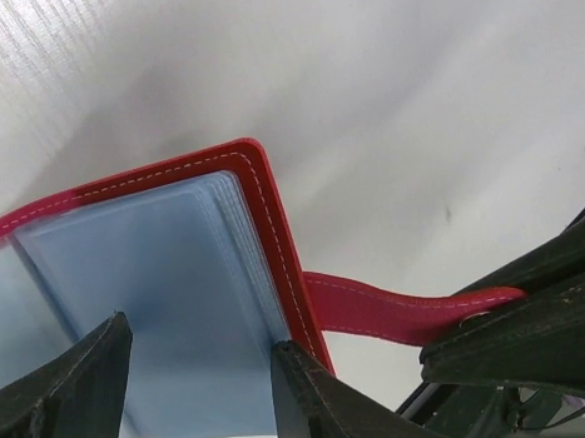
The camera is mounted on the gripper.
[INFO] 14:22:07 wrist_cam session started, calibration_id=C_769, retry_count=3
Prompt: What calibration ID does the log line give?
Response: C_769

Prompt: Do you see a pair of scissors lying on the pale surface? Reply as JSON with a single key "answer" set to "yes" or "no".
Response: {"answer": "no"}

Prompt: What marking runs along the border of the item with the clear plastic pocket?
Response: A dashed line of light-coloured stitching runs along the border.

Prompt: Going 3 centimetres along the direction the fingers point: short of the spot seen at (158, 258) still?
Response: no

Prompt: Looking at the gripper, is the spot seen at (158, 258) off to its left or its right?
Response: left

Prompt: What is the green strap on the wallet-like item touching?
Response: The strap is red, not green; it's touching a black gripper finger.

